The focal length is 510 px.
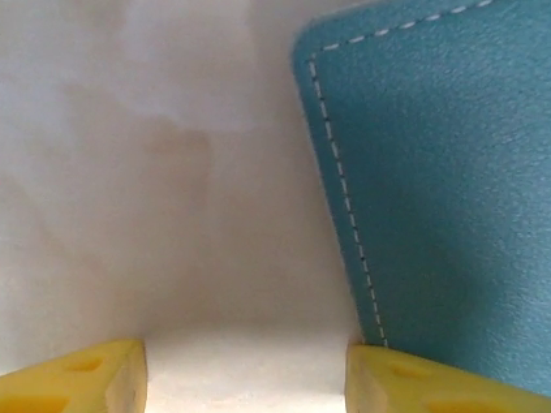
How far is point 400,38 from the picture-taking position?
2.69 inches

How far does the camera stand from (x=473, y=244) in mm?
82

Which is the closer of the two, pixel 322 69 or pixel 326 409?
pixel 322 69

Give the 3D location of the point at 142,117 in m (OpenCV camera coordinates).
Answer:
(-0.019, -0.013, 0.074)

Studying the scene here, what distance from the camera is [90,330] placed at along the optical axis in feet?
0.299

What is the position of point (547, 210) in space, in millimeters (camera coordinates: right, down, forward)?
(41, 1, 80)

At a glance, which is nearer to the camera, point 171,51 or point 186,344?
point 171,51

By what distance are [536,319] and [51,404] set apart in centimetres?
7.7

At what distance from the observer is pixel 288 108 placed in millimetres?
73

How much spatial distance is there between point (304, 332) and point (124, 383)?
3.1cm

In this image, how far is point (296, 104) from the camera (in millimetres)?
73

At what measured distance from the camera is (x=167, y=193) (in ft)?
0.259

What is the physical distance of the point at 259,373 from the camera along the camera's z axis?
0.314ft

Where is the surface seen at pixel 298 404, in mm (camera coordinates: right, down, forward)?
(4, 37, 99)

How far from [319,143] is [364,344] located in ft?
0.122

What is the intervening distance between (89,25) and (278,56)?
26 mm

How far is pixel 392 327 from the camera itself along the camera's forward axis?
0.089m

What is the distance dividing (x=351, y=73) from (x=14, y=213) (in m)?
0.057

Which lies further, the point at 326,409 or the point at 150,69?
the point at 326,409

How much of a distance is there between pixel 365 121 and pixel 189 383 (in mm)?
59

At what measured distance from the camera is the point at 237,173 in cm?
7.8
